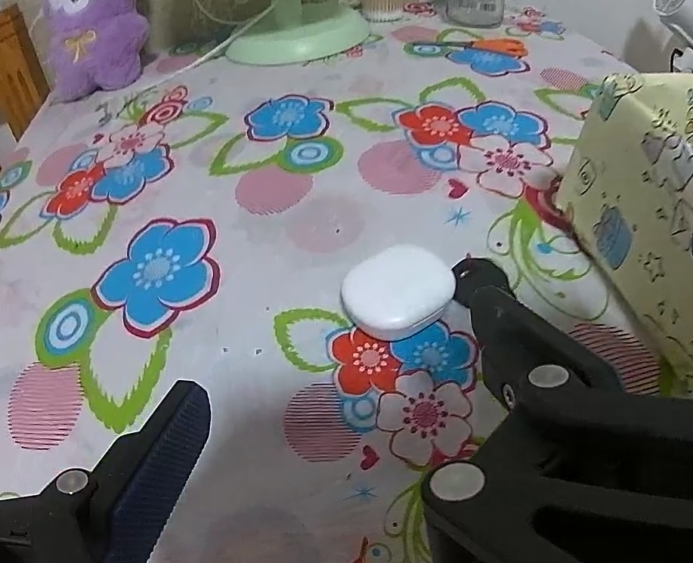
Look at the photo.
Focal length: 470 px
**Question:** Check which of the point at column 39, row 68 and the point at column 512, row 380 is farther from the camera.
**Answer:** point at column 39, row 68

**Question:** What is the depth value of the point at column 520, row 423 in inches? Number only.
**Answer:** 2.7

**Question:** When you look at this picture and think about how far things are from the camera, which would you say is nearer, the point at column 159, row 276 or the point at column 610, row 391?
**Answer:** point at column 610, row 391

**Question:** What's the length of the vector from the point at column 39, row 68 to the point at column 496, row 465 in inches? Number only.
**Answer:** 27.9

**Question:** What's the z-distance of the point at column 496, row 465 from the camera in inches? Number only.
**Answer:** 2.5

